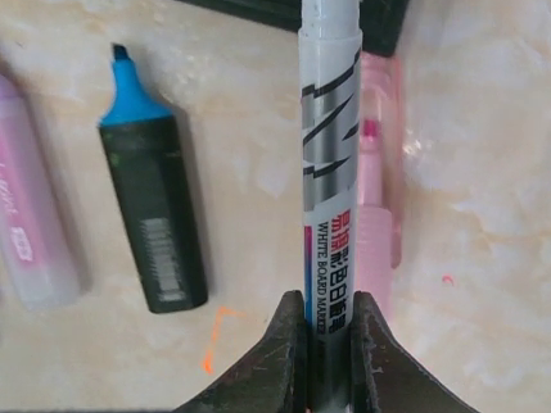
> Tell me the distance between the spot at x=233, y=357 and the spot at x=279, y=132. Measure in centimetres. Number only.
9.5
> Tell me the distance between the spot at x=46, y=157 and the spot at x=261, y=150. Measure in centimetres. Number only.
8.1
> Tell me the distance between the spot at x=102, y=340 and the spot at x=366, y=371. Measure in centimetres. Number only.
17.4
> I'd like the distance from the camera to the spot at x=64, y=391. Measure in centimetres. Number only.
24.5
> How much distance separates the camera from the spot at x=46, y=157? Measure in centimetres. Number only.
22.4
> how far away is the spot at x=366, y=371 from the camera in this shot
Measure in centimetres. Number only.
8.9
